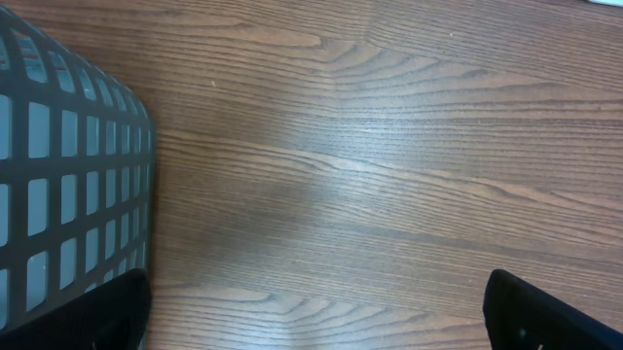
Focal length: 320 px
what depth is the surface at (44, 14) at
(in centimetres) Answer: approx. 31.5 centimetres
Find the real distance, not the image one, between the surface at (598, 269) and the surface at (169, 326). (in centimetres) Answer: approx. 49.8 centimetres
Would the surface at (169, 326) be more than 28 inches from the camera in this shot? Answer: nope
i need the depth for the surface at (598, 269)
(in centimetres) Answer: approx. 36.9 centimetres
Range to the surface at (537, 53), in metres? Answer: approx. 0.346 metres
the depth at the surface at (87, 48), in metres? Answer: approx. 0.320 metres
